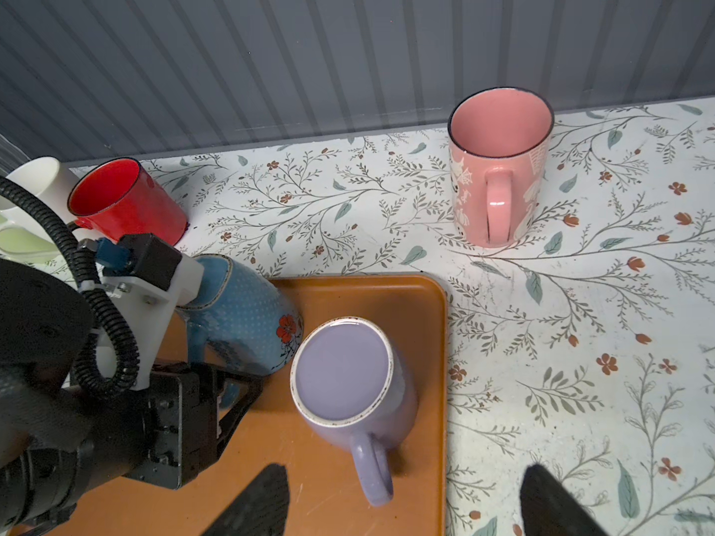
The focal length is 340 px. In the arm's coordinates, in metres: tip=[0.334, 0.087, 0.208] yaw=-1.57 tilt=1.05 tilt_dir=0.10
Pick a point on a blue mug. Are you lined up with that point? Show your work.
Blue mug: pixel (241, 318)
Going straight down, the gripper lands at: (442, 505)
Offset right in the image: about -0.145 m
Offset up in the image: about 0.118 m
Image right, in the arm's axes = (cos(yaw), sin(yaw)) = (cos(-1.57), sin(-1.57)) = (0.001, -1.000)
Image up, in the arm's axes = (-sin(yaw), cos(yaw)) = (1.000, 0.001)
Move = offset right * image right + offset up * image up = -0.145 * (0.001, -1.000) + 0.118 * (1.000, 0.001) = (0.118, 0.145) m
New position = tip + move = (0.334, 0.087) + (0.118, 0.145) = (0.452, 0.232) m
Length of the move = sqrt(0.118^2 + 0.145^2) = 0.187 m
Lined up (within 0.02 m)? 0.187 >= 0.02, so no
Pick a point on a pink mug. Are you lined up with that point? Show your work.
Pink mug: pixel (500, 123)
Going straight down, the gripper lands at: (442, 505)
Offset right in the image: about 0.081 m
Offset up in the image: about 0.291 m
Image right, in the arm's axes = (cos(yaw), sin(yaw)) = (cos(-1.57), sin(-1.57)) = (0.001, -1.000)
Image up, in the arm's axes = (-sin(yaw), cos(yaw)) = (1.000, 0.001)
Move = offset right * image right + offset up * image up = 0.081 * (0.001, -1.000) + 0.291 * (1.000, 0.001) = (0.291, -0.081) m
New position = tip + move = (0.334, 0.087) + (0.291, -0.081) = (0.625, 0.006) m
Length of the move = sqrt(0.291^2 + (-0.081)^2) = 0.302 m
Lined up (within 0.02 m)? 0.302 >= 0.02, so no
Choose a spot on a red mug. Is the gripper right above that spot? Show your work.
Red mug: pixel (119, 204)
Going straight down, the gripper lands at: (442, 505)
Offset right in the image: about -0.337 m
Offset up in the image: about 0.272 m
Image right, in the arm's axes = (cos(yaw), sin(yaw)) = (cos(-1.57), sin(-1.57)) = (0.001, -1.000)
Image up, in the arm's axes = (-sin(yaw), cos(yaw)) = (1.000, 0.001)
Move = offset right * image right + offset up * image up = -0.337 * (0.001, -1.000) + 0.272 * (1.000, 0.001) = (0.272, 0.337) m
New position = tip + move = (0.334, 0.087) + (0.272, 0.337) = (0.606, 0.424) m
Length of the move = sqrt(0.272^2 + 0.337^2) = 0.433 m
Lined up (within 0.02 m)? 0.433 >= 0.02, so no
